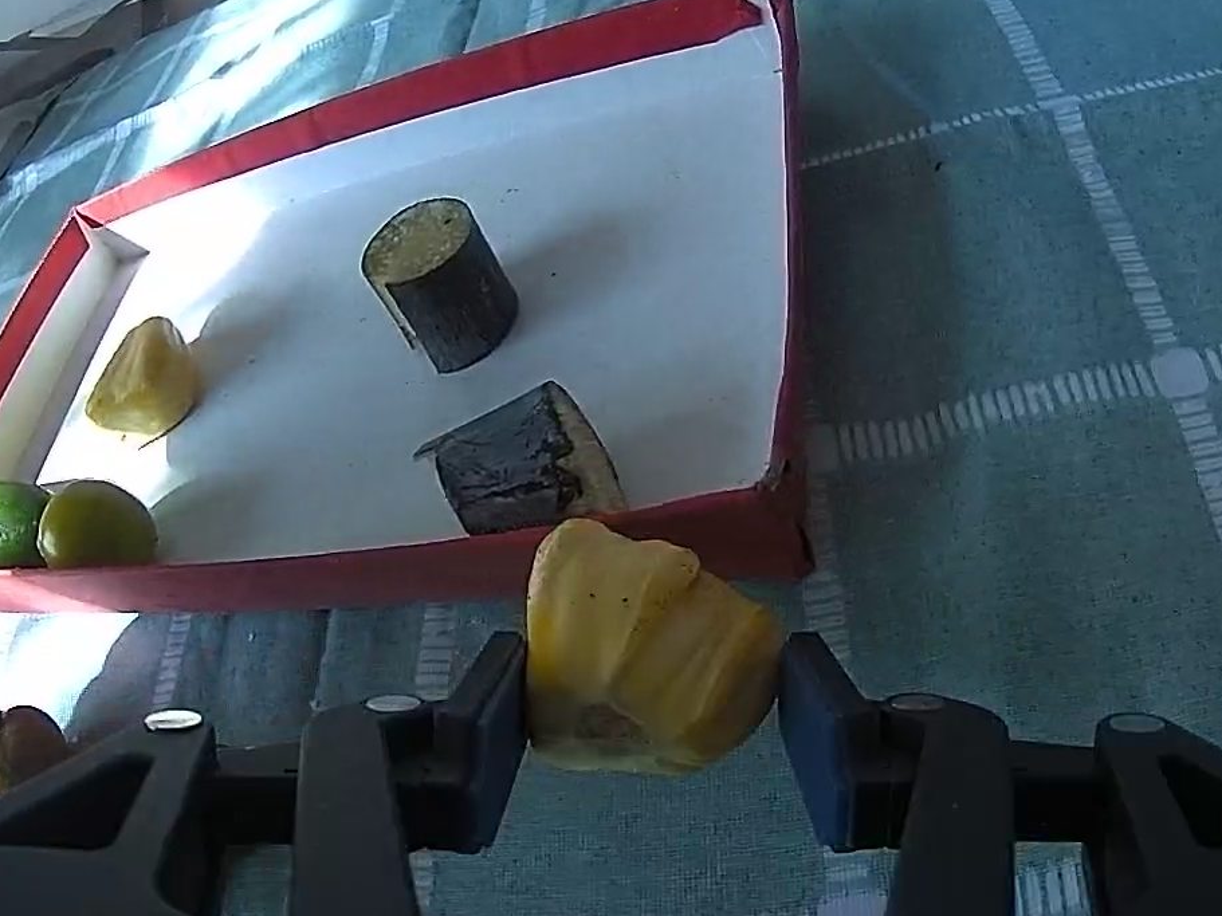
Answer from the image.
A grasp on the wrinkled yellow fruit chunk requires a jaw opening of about 3.3 centimeters.
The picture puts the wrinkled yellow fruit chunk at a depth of 12.3 centimeters.
